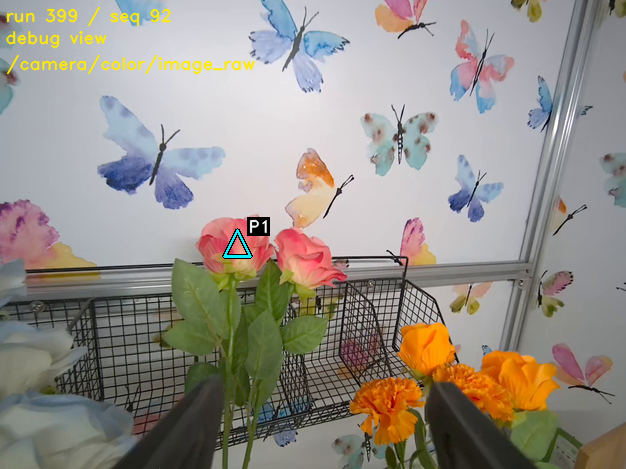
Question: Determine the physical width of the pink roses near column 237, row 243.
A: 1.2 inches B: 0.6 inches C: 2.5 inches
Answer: C: 2.5 inches

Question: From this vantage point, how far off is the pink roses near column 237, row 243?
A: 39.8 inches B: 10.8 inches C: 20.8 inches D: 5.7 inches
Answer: B: 10.8 inches

